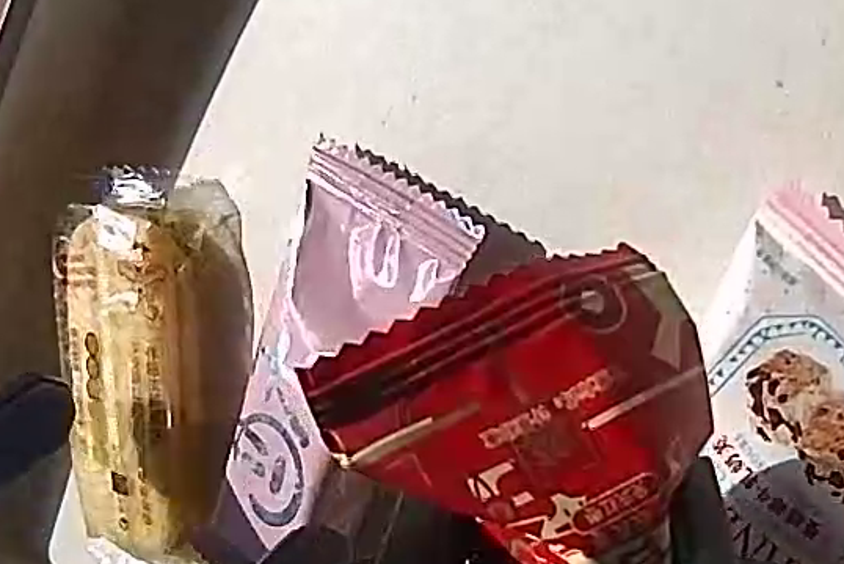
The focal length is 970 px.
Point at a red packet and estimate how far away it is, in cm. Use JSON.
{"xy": [543, 402], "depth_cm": 10.0}
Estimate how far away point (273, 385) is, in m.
0.175
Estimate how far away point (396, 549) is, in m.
0.093
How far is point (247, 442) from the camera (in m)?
0.179
